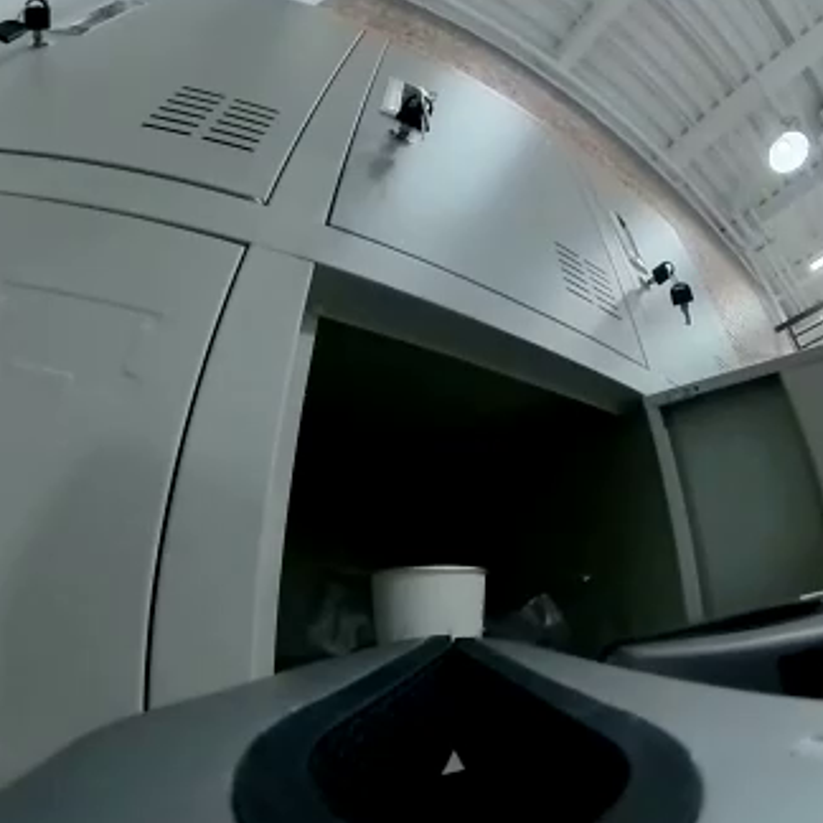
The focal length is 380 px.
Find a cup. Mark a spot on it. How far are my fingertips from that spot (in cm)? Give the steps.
Where the fingertips would meet: at (464, 623), depth ≈ 11.0 cm
Cup: at (430, 600), depth ≈ 20.5 cm
Forward = object depth - fingertip depth = 20.5 - 11.0 = 9.5 cm
Right of the fingertips ≈ -1.2 cm
Down from the fingertips ≈ 3.3 cm
Distance = sqrt(forward^2 + right^2 + down^2) = sqrt(9.5^2 + (-1.2)^2 + 3.3^2) = 10.1 cm
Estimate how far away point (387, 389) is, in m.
0.26
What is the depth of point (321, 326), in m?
0.19
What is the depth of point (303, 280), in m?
0.15
